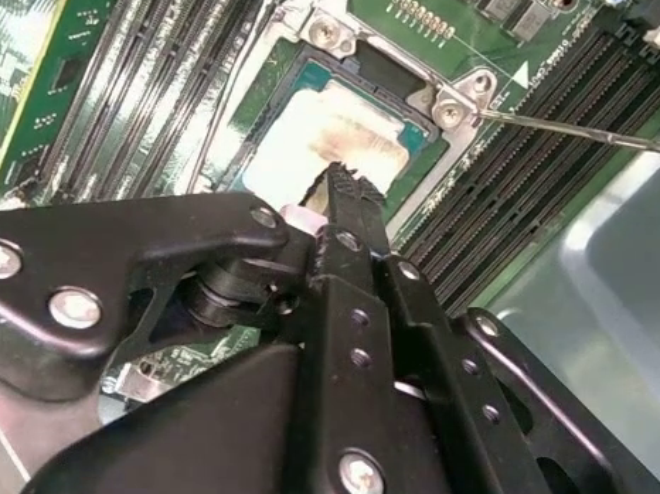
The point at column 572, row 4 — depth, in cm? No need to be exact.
Roughly 17 centimeters from the viewpoint.
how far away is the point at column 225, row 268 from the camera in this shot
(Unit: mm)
I'd estimate 104 millimeters.
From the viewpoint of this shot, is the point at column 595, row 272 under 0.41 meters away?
yes
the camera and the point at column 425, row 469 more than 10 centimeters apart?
no
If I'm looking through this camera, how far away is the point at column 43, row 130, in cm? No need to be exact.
It's 16 centimeters away.
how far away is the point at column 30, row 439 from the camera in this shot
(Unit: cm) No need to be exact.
It's 6 centimeters away.
